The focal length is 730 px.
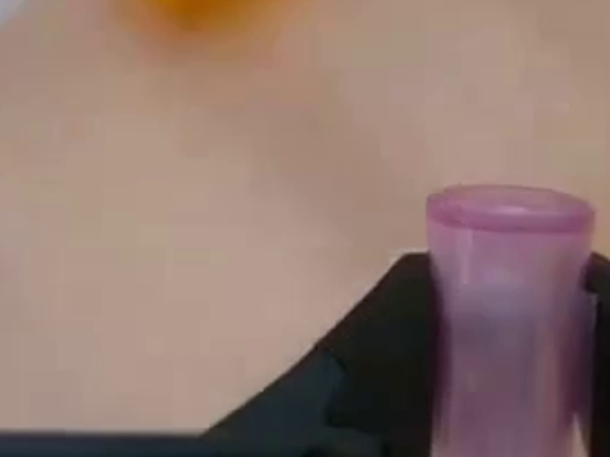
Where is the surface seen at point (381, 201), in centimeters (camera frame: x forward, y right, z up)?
(22.0, 2.4, 0.8)

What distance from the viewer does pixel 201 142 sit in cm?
23.2

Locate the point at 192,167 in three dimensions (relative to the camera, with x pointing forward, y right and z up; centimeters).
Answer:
(23.1, -3.3, 1.9)

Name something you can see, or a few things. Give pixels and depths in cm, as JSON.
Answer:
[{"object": "slim lilac translucent medicine bottle", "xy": [505, 368], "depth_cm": 9.5}]

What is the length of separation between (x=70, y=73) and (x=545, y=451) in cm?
20.0

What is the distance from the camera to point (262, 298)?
219 millimetres

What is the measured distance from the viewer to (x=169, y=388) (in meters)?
0.22

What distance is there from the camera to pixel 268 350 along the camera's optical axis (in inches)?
8.48

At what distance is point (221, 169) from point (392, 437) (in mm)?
172

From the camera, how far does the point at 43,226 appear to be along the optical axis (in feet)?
0.77

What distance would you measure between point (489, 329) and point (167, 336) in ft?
0.46

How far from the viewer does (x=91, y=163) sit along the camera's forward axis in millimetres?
236

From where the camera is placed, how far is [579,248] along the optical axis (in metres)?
0.10

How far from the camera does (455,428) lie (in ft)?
0.32

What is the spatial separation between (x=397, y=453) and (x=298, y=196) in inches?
6.33
